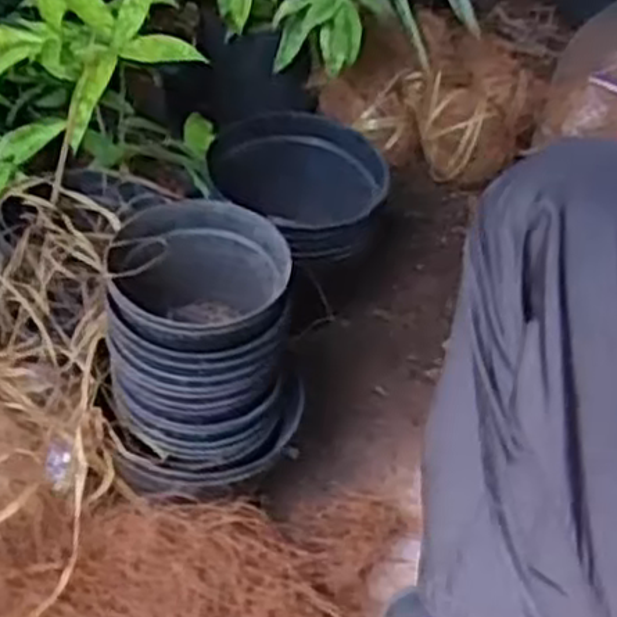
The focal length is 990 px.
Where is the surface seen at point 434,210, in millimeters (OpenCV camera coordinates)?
(148, -115, 1167)

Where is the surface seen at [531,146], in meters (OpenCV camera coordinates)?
(0.271, -0.196, 1.212)

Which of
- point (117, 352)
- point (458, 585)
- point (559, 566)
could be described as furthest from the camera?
point (117, 352)

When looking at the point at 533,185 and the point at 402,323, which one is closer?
the point at 533,185

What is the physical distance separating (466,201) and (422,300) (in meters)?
0.170

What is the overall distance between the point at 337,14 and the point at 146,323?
0.493 metres

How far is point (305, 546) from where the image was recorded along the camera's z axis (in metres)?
0.799

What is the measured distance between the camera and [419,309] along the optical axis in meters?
1.063

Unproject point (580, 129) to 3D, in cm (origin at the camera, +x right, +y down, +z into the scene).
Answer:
(33.0, -21.6, 121.3)

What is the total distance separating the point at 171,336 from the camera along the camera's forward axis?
667 mm

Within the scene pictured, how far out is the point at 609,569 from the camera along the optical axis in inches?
18.50

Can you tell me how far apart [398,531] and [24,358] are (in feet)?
1.147

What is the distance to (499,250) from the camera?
0.520m

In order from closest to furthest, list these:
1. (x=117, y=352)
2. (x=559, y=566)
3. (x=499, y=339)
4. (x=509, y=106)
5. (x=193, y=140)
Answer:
(x=559, y=566) → (x=499, y=339) → (x=117, y=352) → (x=193, y=140) → (x=509, y=106)

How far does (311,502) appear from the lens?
870 millimetres

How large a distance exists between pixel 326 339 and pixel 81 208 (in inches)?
12.12

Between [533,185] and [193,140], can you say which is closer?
[533,185]

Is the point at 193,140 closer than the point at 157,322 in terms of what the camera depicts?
No

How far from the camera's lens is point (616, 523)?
0.468m

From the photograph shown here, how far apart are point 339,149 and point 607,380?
584mm

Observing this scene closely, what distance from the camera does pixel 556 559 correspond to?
47.7 cm

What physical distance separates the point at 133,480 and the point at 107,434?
47mm

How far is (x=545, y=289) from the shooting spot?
0.480m
